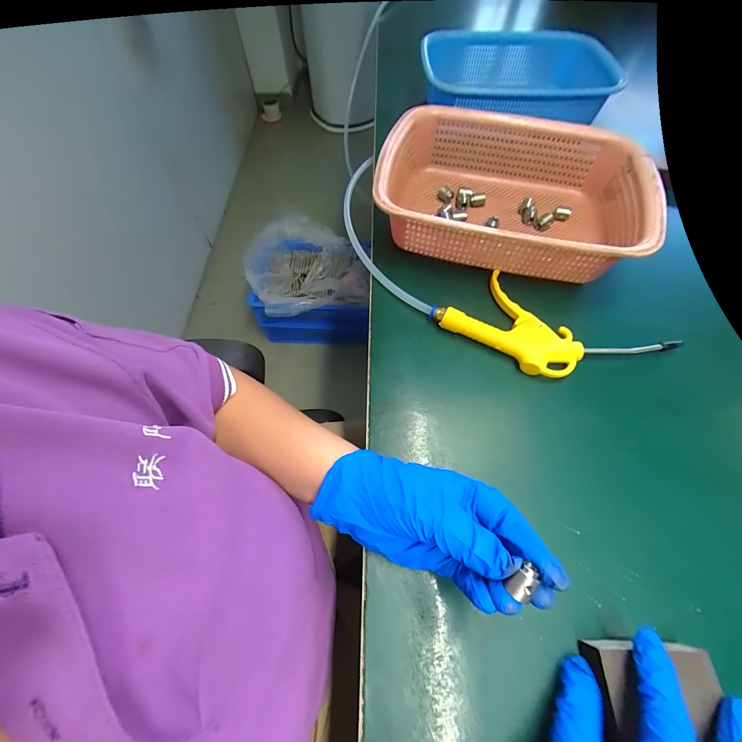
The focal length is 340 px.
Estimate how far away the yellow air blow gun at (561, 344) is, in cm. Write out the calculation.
Opposite edges: (433, 314), (682, 343)
Physical size ≈ 25.6 cm
Size in the image = sqrt((682 - 433)^2 + (343 - 314)^2) = 251 px
Distance from the camera = focal length * physical size / size in the image = 340 * 25.6 / 251 = 34.7 cm
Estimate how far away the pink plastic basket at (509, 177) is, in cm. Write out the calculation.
Opposite edges: (373, 173), (667, 218)
Physical size ≈ 34.5 cm
Size in the image = sqrt((667 - 373)^2 + (218 - 173)^2) = 297 px
Distance from the camera = focal length * physical size / size in the image = 340 * 34.5 / 297 = 39.5 cm
